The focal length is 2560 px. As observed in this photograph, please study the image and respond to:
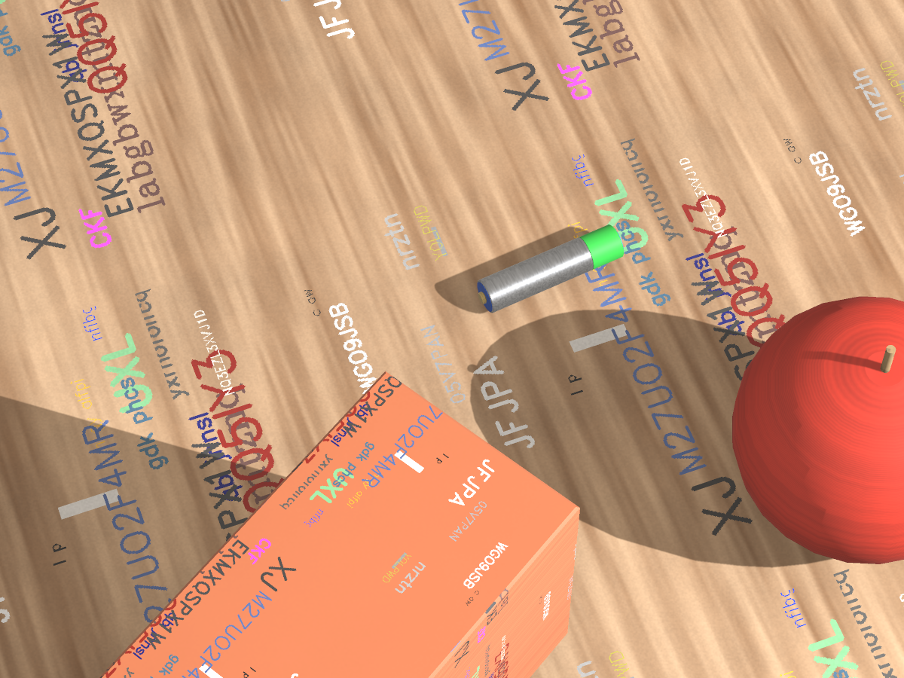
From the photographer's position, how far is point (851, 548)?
67.7 cm

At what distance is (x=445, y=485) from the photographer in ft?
2.088

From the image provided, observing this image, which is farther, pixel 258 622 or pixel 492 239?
pixel 492 239

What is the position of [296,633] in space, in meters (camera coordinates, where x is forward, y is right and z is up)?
(0.616, -0.038, -0.071)

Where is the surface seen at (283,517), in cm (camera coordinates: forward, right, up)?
(63.2, -4.2, -4.4)

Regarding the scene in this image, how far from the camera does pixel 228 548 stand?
2.058 ft

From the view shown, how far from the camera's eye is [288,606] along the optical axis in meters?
0.620

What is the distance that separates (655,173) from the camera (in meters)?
0.778

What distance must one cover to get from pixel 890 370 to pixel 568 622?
111mm

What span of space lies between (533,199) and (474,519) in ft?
0.548

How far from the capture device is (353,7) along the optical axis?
810 millimetres

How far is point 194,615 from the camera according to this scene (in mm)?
618

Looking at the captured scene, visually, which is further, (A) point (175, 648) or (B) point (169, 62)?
(B) point (169, 62)

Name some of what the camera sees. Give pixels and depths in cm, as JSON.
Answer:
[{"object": "battery", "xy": [550, 268], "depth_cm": 74.9}]

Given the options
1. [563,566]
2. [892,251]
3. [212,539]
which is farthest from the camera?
[892,251]

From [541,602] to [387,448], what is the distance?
58 millimetres

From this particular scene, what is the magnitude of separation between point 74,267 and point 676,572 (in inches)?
7.93

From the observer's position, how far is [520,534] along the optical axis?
630mm
